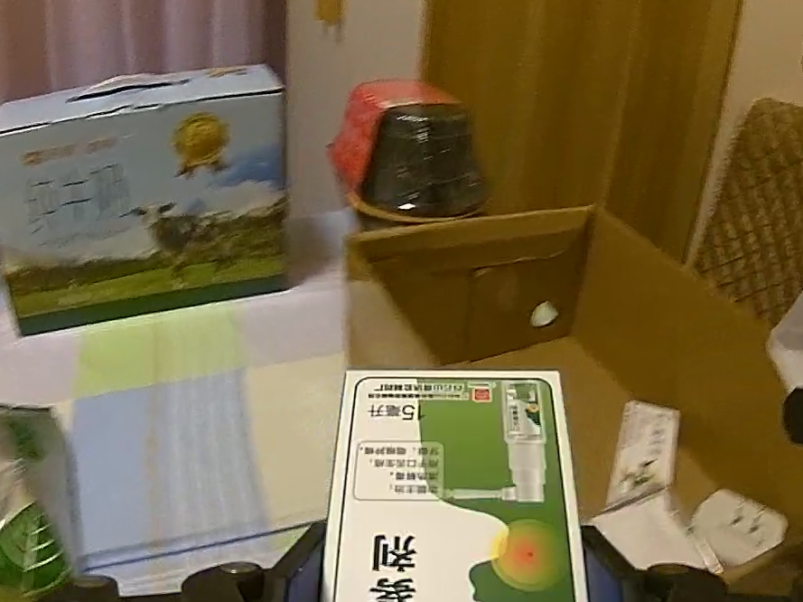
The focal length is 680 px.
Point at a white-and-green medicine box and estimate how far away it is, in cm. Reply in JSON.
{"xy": [457, 551], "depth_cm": 13.2}
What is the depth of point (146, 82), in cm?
52.3
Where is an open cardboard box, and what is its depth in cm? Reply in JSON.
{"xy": [651, 334], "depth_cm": 50.4}
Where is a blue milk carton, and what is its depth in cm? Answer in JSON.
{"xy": [136, 199], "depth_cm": 52.0}
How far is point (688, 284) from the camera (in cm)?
45.1
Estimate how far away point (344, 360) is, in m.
0.56
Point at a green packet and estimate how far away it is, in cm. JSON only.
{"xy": [10, 506], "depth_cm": 33.5}
